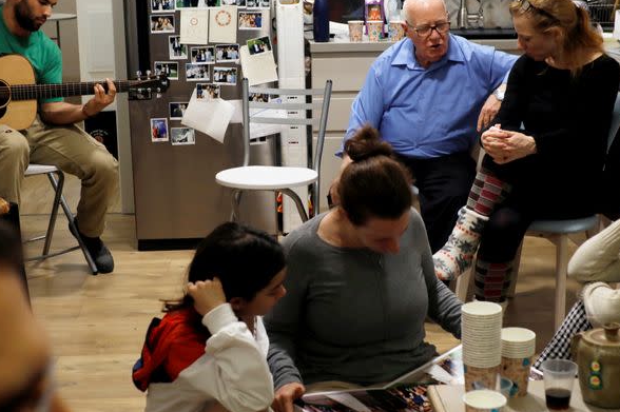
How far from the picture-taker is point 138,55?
4.50 m

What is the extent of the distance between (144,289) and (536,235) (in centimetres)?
163

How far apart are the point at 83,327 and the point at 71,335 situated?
87mm

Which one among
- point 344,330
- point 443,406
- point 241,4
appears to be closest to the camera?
point 443,406

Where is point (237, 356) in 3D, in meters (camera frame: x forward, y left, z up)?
(1.85, 0.13, -0.27)

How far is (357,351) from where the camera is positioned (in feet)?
7.18

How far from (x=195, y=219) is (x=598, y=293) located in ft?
8.90

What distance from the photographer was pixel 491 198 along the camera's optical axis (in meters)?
3.25

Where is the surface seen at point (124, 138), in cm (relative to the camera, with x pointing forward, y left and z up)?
(512, 93, 34)

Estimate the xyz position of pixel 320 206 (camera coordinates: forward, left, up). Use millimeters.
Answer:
(4449, -44, 0)

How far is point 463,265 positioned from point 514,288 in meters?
0.65

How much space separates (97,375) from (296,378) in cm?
138

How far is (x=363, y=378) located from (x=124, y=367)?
134cm

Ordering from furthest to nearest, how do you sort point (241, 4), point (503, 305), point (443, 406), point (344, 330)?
1. point (241, 4)
2. point (503, 305)
3. point (344, 330)
4. point (443, 406)

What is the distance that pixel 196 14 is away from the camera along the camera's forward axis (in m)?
4.52

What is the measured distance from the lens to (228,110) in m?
4.52

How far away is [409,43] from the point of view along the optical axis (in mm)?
3780

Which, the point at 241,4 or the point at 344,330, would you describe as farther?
the point at 241,4

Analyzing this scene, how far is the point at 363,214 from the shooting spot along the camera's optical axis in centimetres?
208

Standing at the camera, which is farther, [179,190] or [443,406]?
[179,190]

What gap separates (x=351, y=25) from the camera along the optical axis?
4594mm

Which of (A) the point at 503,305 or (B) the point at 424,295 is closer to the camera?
(B) the point at 424,295

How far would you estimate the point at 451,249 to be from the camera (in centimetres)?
329
